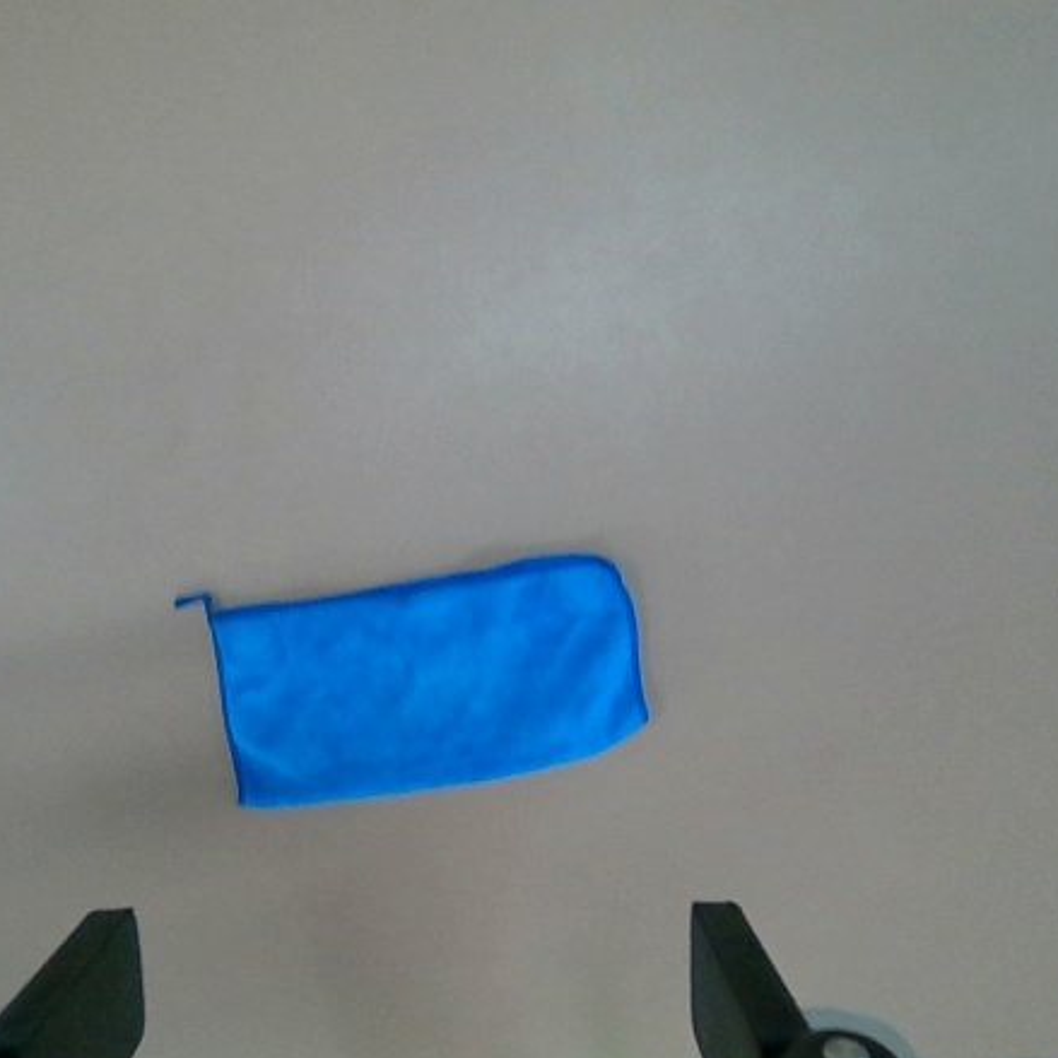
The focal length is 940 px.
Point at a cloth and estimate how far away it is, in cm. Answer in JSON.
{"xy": [475, 676], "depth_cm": 65.3}
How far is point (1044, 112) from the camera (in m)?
0.59
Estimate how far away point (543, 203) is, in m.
0.60
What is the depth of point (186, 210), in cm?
60.5
